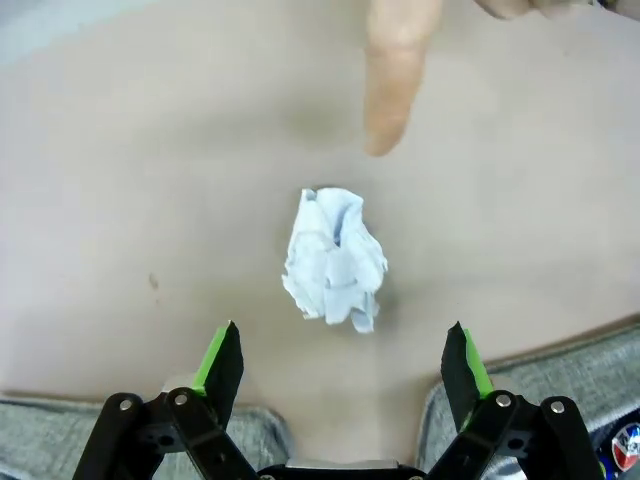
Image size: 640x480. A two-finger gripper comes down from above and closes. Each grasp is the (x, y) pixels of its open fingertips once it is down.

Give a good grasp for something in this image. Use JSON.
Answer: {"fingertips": [[256, 261], [408, 268]]}

